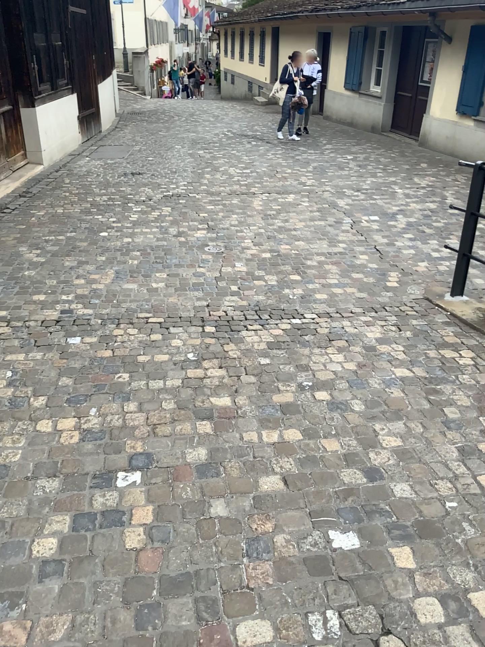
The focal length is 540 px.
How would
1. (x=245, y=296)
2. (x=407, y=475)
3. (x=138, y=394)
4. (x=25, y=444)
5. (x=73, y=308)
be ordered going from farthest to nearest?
(x=245, y=296), (x=73, y=308), (x=138, y=394), (x=25, y=444), (x=407, y=475)

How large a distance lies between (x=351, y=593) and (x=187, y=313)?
228cm

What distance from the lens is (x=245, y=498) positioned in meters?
2.03

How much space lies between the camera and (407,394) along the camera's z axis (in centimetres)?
275

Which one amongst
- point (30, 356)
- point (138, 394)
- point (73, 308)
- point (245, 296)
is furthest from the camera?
point (245, 296)

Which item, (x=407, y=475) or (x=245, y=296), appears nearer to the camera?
(x=407, y=475)

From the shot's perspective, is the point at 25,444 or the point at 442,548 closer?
the point at 442,548

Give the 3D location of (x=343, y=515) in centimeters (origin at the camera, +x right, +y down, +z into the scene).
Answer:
(37, 72, 195)

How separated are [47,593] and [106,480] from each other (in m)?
0.51

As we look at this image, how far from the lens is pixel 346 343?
3.27 meters

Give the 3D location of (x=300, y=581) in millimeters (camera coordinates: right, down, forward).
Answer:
(186, 832, 1689)

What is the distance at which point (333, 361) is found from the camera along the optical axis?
306 centimetres

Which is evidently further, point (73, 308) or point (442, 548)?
point (73, 308)

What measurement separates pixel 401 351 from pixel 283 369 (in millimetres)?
770

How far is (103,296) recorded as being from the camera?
3.87m

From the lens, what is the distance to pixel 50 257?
4570 millimetres

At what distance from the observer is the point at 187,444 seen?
2.33 meters

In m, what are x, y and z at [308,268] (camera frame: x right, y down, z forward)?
(0.56, -0.41, 4.49)

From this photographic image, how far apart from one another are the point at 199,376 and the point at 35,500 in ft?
3.57

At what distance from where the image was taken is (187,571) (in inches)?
67.7

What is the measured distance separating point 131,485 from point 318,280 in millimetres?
2582

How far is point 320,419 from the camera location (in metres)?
2.53

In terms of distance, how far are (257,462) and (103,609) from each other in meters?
0.84
